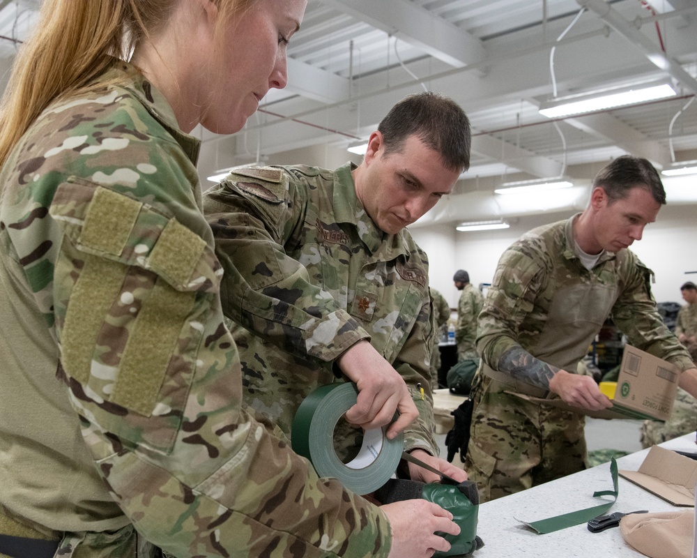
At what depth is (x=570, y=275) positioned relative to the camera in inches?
112

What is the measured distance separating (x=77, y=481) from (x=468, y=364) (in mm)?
5617

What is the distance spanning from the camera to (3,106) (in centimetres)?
82

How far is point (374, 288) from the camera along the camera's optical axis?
1668mm

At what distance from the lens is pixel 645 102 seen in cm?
885

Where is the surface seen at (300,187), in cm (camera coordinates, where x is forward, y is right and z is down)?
(162, -12, -23)

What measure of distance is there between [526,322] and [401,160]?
1474 mm

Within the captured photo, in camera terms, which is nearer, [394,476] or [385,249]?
[394,476]

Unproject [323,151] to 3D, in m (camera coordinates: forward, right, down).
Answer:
(11.90, -0.46, -2.39)

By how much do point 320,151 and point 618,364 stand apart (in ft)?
21.4

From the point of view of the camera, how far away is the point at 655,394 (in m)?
2.29

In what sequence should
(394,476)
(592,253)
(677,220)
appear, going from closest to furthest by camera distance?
(394,476) < (592,253) < (677,220)

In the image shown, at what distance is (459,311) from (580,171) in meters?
5.04

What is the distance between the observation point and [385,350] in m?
1.60

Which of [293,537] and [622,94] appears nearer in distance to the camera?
[293,537]

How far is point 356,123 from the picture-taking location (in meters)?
9.15

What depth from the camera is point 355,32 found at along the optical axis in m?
7.27

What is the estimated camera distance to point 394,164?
168cm

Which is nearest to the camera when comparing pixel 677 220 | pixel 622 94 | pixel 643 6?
pixel 622 94

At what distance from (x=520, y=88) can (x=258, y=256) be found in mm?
6881

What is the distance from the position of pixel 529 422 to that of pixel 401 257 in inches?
54.6

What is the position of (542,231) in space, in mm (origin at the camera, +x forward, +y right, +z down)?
(2939, 899, -221)

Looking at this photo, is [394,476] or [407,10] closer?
[394,476]
